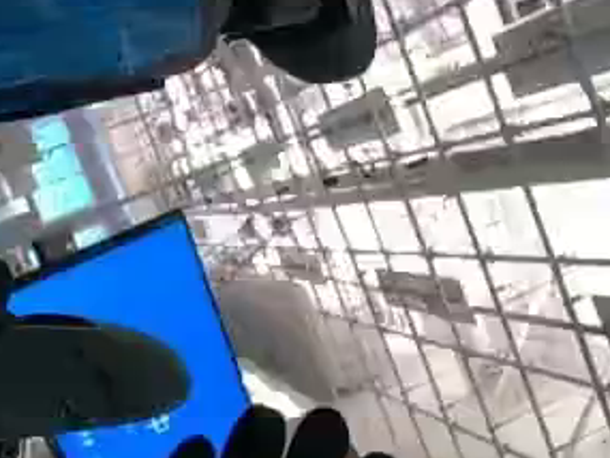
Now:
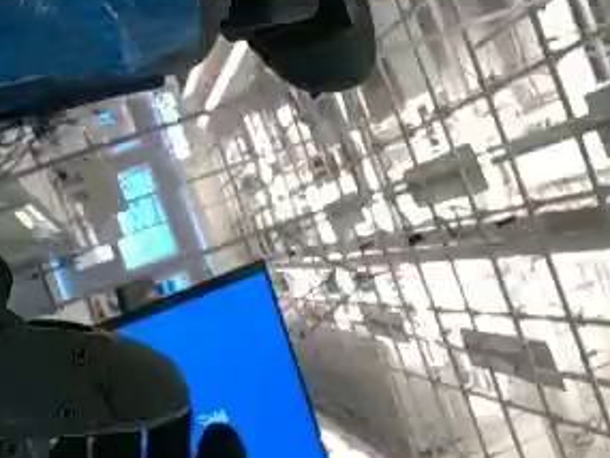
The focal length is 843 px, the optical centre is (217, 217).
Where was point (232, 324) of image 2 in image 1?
[152, 274]
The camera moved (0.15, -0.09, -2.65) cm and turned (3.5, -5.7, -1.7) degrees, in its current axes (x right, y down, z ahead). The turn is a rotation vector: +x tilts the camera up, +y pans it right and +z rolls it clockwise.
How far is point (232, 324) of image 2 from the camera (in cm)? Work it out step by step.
Match in image 1: (152, 274)
Lens distortion: small
With the camera's turn undone = (152, 274) rotated by (-3.5, 5.7, 1.7) degrees = (233, 325)
Shift in x = 233 - 232 = 1 px, too small to triangulate
Depth: about 153.1 cm
